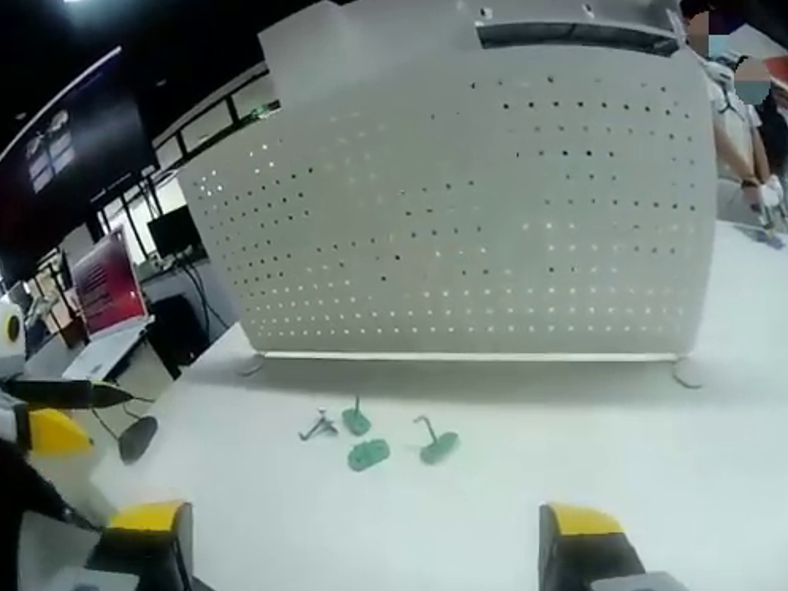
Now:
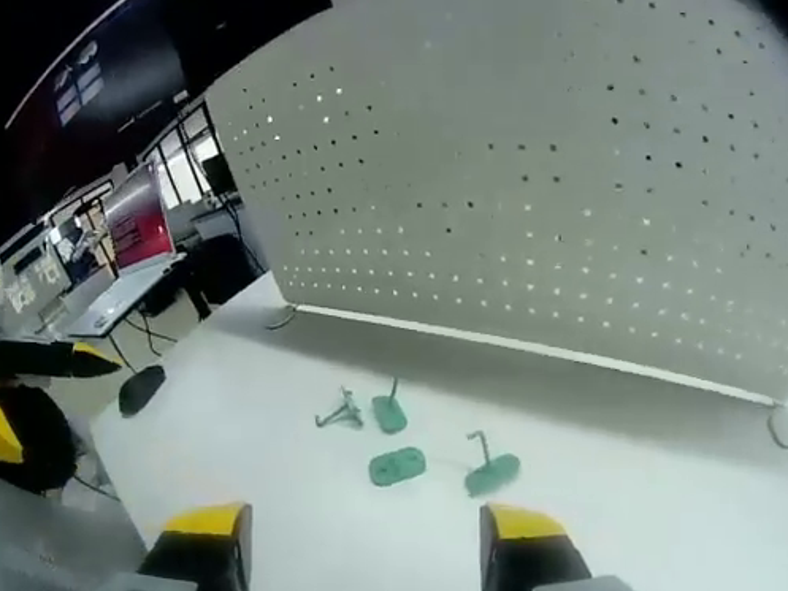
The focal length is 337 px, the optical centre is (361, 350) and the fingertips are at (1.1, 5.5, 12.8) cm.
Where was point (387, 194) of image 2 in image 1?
[335, 254]
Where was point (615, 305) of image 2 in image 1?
[535, 312]
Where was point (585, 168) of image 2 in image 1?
[497, 215]
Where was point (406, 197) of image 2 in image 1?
[350, 256]
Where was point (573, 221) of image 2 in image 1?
[489, 256]
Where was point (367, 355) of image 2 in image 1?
[331, 383]
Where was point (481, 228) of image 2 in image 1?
[412, 273]
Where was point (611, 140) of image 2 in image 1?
[516, 188]
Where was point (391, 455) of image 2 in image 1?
[364, 447]
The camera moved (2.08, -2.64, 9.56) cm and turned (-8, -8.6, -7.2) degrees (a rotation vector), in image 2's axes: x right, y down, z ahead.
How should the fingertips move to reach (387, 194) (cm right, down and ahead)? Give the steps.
Same point in image 1: (335, 254)
Lens distortion: too large to triangulate
Depth by eye: about 29.8 cm
Right of the camera: about 2.5 cm
Down from the camera: about -15.1 cm
Offset = (right, down, depth) - fingertips = (2.5, -15.1, 29.8) - (1.1, 5.5, 12.8) = (1.4, -20.6, 17.0) cm
Is that point where the fingertips would close? no
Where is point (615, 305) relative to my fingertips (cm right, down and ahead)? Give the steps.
Same point in image 1: (535, 312)
Lens distortion: too large to triangulate
Depth by eye: about 23.0 cm
Right of the camera: about 22.3 cm
Down from the camera: about -4.0 cm
Offset = (right, down, depth) - fingertips = (22.3, -4.0, 23.0) - (1.1, 5.5, 12.8) = (21.2, -9.5, 10.2) cm
Is that point where the fingertips would close? no
